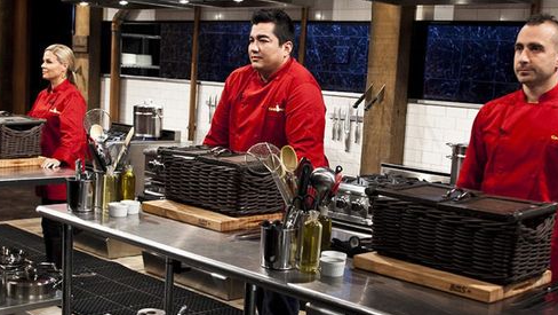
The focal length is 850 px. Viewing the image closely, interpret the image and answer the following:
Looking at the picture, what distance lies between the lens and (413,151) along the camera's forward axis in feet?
19.5

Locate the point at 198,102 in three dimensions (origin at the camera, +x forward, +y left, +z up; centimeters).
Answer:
(767, 73, 50)

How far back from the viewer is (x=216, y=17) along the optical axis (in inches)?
297

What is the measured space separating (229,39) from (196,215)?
423cm

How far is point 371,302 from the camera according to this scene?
2.47 m

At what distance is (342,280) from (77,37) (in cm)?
668

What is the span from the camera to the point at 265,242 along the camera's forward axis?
2815 mm

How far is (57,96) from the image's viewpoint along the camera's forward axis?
5.31 m

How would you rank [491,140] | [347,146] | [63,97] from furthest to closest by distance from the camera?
1. [347,146]
2. [63,97]
3. [491,140]

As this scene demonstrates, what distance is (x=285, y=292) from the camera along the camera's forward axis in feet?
8.70

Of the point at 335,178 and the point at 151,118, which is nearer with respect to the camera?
the point at 335,178

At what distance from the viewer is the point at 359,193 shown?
5181 millimetres

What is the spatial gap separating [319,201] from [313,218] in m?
0.08

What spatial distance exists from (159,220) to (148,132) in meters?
4.18

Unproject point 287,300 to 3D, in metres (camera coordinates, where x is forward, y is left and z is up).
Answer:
(3.88, -0.04, -0.66)

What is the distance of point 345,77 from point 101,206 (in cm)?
320

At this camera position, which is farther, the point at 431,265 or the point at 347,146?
the point at 347,146

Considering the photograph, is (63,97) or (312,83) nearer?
(312,83)

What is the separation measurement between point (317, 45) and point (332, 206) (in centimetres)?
183

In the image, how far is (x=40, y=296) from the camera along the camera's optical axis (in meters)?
4.90

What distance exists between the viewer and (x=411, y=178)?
5639mm

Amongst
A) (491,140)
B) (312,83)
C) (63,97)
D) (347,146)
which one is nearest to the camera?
(491,140)

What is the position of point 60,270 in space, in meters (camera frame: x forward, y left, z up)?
(5.31, 1.38, -0.72)
